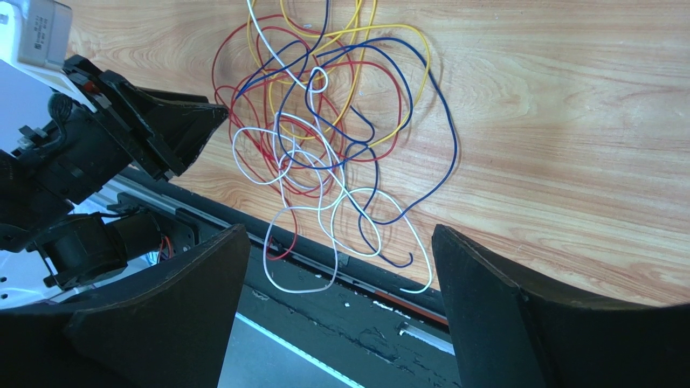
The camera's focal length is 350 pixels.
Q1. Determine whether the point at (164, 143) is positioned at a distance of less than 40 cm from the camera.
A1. Yes

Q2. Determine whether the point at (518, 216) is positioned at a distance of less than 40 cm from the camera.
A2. Yes

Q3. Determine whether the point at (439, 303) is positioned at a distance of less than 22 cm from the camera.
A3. No

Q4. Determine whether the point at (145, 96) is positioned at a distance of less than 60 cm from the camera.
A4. Yes

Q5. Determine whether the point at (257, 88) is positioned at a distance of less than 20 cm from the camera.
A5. No

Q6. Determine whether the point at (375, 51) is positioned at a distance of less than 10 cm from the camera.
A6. No

